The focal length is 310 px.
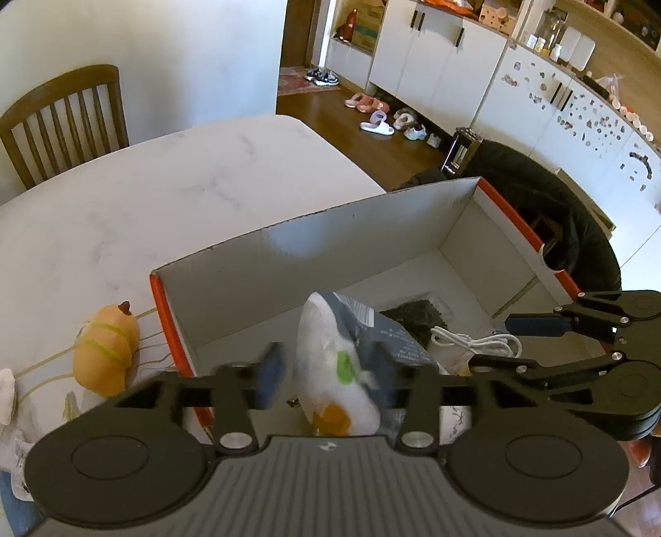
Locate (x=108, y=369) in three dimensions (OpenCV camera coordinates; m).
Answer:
(-0.156, 0.066, 0.174)

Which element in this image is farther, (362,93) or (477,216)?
(362,93)

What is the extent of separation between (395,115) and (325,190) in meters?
2.051

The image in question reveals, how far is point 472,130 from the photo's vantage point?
158.9 cm

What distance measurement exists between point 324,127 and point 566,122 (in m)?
1.477

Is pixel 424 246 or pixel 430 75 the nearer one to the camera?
pixel 424 246

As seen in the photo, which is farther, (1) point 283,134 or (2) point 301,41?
(2) point 301,41

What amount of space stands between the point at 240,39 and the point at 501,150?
90.5 cm

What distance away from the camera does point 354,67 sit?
2.145 m

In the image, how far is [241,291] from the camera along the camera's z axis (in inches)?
8.02

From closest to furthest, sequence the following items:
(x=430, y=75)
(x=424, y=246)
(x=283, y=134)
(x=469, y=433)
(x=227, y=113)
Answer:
(x=469, y=433), (x=424, y=246), (x=283, y=134), (x=227, y=113), (x=430, y=75)

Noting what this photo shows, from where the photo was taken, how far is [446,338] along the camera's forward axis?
228mm

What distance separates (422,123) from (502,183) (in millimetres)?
1735

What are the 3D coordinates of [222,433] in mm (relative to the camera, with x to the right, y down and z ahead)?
(-24, 35, 61)

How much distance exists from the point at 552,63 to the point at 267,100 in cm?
143.7

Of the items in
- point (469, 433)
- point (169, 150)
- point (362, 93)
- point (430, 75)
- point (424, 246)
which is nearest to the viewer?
point (469, 433)

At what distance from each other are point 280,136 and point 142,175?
0.674 ft

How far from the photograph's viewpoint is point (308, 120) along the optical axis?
189.5 centimetres

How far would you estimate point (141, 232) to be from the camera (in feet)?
0.943

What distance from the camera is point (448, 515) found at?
0.035 m

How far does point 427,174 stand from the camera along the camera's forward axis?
2.094ft

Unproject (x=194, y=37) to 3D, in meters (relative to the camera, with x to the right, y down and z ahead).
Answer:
(-0.428, -0.772, 0.703)

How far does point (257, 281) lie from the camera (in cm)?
20.5
